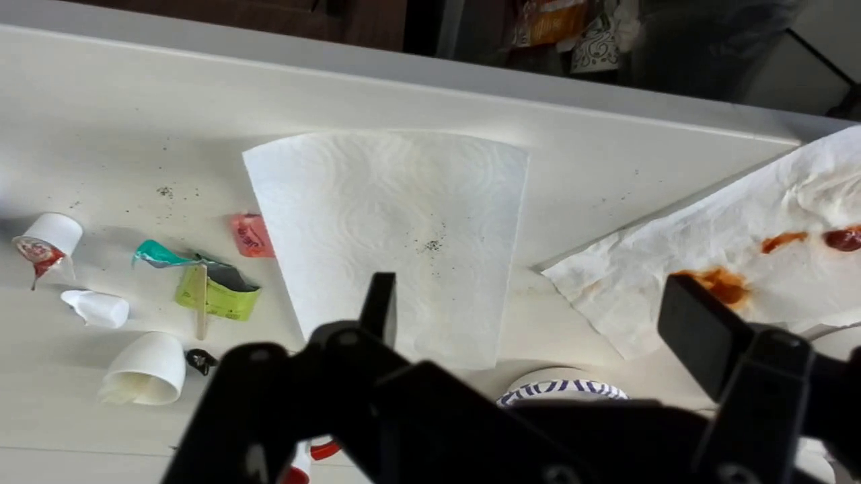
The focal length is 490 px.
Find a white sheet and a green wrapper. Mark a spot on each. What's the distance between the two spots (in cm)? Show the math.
White sheet: at (383, 202), depth ~ 34.3 cm
Green wrapper: at (222, 292), depth ~ 39.5 cm
Difference in the image plane ~ 15.1 cm
Depth difference = 39.5 - 34.3 = 5.2 cm
Distance = sqrt(difference in the image plane**2 + depth difference**2) = sqrt(15.1**2 + 5.2**2) = 16.0 cm
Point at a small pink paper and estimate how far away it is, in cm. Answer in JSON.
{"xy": [251, 235], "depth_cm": 35.5}
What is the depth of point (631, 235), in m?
0.365
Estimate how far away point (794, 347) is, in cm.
11.2
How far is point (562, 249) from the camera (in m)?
0.378
